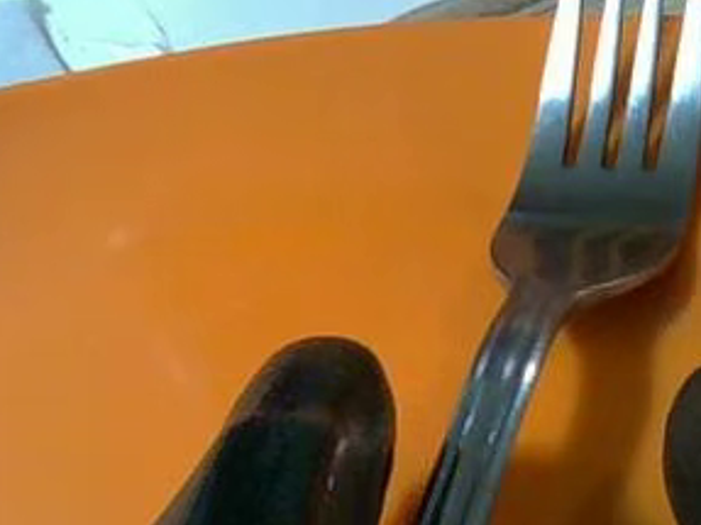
| how much farther the surface at 602,28 is than the surface at 308,462 (cm) | 8.3 |
| how much farther the surface at 74,62 is than the surface at 489,411 (cm) | 12.5 |
| measured depth of the fork seen at 592,115 (cm) | 14.5 |
| the surface at 584,264 depth (from camera) (cm) | 12.6 |
| estimated depth of the surface at 367,304 (cm) | 13.2 |
| the surface at 611,228 range from camera (cm) | 13.0 |
| dist the fork seen at 592,115 to the surface at 611,228 (cm) | 2.3 |
